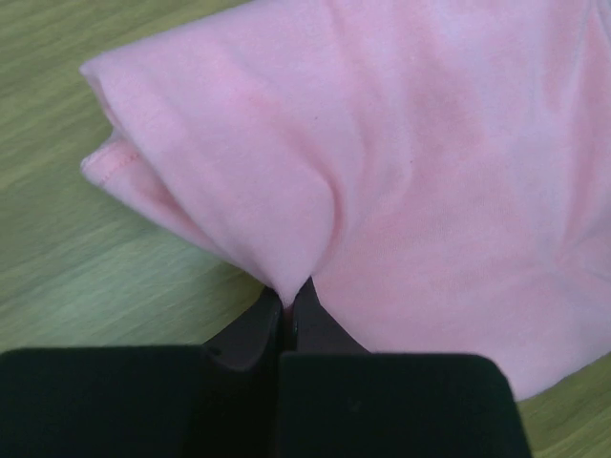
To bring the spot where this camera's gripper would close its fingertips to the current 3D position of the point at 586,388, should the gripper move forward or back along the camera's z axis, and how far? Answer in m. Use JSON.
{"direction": "forward", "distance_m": 0.052}

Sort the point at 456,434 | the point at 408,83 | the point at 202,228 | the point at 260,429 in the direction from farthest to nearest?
1. the point at 408,83
2. the point at 202,228
3. the point at 260,429
4. the point at 456,434

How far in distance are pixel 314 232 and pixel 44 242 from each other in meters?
0.12

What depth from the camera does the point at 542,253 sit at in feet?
0.54

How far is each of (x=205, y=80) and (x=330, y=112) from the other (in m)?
0.05

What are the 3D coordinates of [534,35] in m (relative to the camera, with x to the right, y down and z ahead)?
(0.096, -0.084, 0.156)

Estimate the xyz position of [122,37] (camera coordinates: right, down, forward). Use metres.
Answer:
(-0.078, -0.083, 0.156)

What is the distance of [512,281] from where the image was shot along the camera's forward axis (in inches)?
6.49

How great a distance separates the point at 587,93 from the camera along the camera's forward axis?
0.16m

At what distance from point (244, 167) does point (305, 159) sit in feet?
0.08

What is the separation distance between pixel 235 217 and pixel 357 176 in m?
0.05

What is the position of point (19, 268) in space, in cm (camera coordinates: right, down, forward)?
(-12.0, 1.5, 15.4)

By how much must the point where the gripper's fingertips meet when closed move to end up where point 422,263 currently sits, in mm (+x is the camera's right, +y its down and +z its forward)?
(55, -6, 10)

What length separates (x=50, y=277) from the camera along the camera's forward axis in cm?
15.6

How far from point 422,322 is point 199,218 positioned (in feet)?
0.34

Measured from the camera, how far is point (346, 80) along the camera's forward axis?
0.475ft

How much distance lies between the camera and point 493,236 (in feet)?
0.53

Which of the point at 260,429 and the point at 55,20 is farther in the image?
the point at 55,20

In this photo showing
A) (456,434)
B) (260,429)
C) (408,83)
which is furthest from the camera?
(408,83)

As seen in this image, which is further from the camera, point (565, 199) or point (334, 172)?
point (565, 199)

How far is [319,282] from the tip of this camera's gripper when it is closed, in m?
0.01

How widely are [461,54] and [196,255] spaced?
0.460 feet

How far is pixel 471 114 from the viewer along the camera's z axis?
156 mm

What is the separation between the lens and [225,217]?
0.414ft

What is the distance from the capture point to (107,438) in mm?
29

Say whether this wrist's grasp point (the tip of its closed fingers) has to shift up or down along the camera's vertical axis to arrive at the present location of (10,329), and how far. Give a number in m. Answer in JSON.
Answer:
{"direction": "down", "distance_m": 0.022}

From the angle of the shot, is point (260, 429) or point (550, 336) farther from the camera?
point (550, 336)
